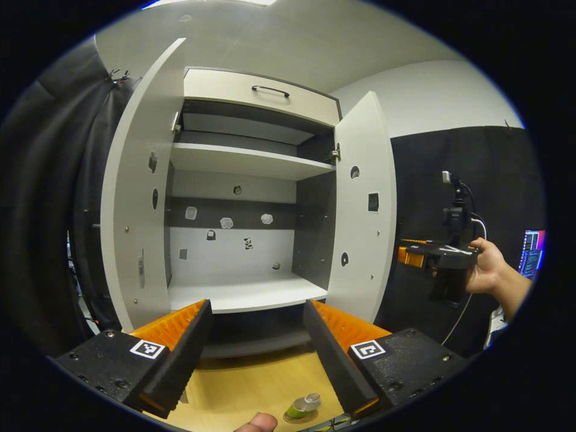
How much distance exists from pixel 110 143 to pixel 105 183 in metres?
0.680

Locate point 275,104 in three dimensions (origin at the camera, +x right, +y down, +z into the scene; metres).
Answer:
(-0.023, -0.358, 0.456)

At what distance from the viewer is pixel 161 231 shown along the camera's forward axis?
1.023 ft

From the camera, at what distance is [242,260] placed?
2.224 feet

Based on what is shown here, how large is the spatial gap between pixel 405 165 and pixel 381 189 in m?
0.874

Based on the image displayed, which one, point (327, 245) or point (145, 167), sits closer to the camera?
point (145, 167)

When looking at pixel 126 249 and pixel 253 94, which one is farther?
pixel 253 94

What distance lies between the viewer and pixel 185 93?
1.112 feet

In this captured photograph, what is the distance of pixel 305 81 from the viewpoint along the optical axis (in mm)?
1550

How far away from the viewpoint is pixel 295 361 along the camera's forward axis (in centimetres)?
52.7

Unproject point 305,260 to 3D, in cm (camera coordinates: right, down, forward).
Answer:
(6.6, 18.6, 69.0)

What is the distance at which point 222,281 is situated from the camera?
592 millimetres

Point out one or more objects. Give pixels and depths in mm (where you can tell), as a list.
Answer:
- coaster [300, 417]
- table [248, 384]
- cabinet [248, 228]: 690 mm

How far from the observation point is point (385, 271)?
372 mm

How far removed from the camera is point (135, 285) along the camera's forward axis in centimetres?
15.1

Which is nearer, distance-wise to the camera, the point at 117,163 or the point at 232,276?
the point at 117,163

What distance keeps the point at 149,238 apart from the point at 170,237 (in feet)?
1.234

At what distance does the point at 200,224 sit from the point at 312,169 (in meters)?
0.431
